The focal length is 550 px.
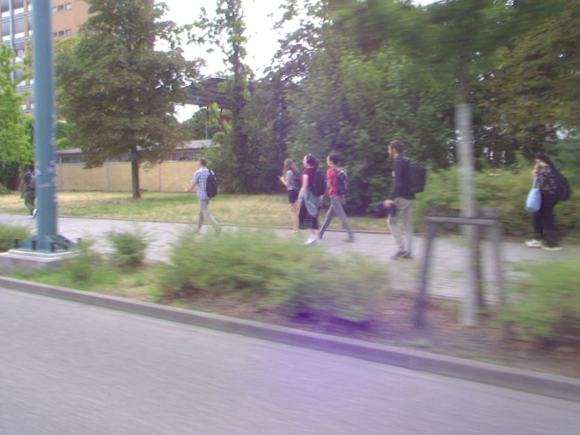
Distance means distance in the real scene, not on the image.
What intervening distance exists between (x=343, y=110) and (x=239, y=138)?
14118 mm

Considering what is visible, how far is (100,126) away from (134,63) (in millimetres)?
3250

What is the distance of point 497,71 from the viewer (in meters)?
4.78

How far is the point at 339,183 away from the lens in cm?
1090

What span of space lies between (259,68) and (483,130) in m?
11.9

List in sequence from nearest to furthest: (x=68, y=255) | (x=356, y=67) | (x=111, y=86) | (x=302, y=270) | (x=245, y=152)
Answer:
(x=302, y=270) → (x=68, y=255) → (x=356, y=67) → (x=111, y=86) → (x=245, y=152)

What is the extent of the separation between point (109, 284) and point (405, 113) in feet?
35.4

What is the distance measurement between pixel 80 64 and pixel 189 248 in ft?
66.7

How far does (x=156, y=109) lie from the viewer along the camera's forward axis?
1003 inches

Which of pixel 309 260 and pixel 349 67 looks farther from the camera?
pixel 349 67

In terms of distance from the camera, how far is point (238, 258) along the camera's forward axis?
666cm

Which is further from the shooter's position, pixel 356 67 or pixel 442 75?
pixel 356 67

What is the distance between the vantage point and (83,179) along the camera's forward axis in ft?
141

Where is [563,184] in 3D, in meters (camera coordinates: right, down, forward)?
(4.48, -0.52, 8.80)

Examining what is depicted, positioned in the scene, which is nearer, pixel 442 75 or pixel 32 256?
pixel 442 75

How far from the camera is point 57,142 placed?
9556mm

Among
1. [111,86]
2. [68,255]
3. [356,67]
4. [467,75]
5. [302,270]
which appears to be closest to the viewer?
[467,75]

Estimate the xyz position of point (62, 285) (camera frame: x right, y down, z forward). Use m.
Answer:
(-3.13, 0.90, 7.86)

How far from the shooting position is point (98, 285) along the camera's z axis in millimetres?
7887

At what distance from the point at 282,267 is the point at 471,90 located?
260 centimetres

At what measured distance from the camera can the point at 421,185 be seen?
27.9 feet

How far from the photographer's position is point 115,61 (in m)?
24.0

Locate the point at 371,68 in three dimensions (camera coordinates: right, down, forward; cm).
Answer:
(257, -450, 1697)
